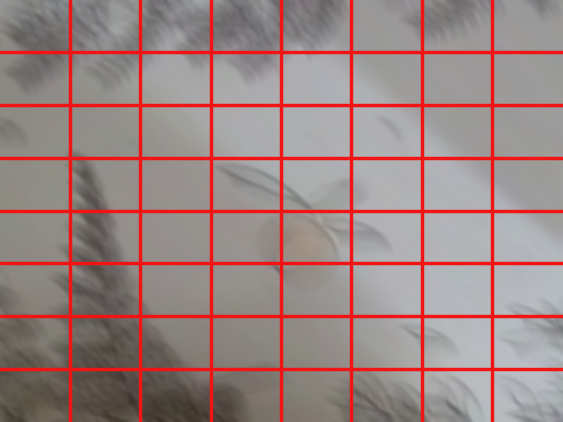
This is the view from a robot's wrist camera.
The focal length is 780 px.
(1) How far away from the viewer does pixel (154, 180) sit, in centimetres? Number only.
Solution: 10
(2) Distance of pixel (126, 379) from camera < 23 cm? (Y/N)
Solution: Y.
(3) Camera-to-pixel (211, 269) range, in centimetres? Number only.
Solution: 10
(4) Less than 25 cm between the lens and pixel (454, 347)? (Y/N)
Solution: Y.
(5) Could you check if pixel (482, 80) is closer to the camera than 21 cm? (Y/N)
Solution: Y.
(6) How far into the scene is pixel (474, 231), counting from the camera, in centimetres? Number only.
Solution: 11
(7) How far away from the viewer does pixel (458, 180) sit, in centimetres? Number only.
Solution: 11
